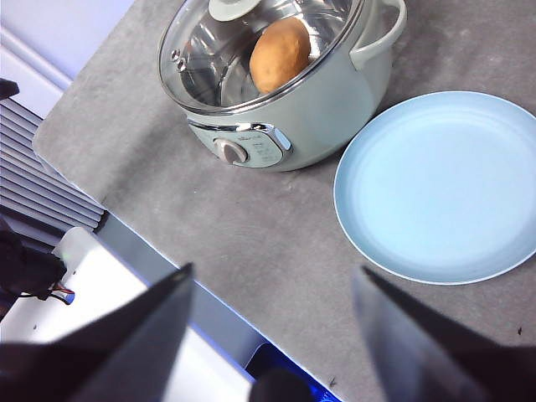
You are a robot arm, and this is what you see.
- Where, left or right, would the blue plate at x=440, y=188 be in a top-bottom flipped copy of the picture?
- right
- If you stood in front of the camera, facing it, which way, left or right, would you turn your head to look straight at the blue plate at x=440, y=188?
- left
